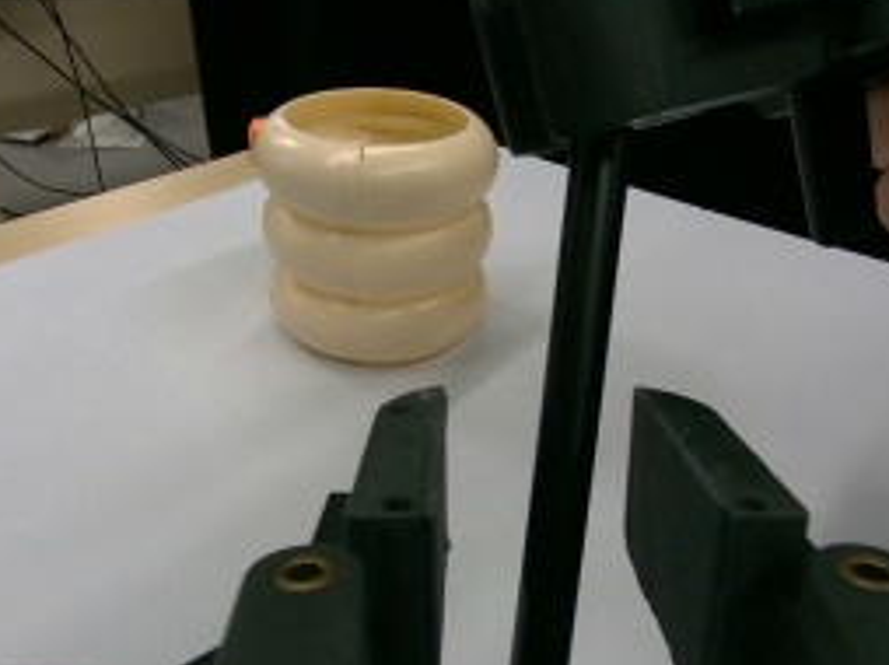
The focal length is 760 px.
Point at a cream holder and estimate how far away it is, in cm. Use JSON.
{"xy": [379, 159], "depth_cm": 28.7}
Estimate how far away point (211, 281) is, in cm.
40.0
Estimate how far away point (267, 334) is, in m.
0.362
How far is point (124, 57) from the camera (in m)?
1.471
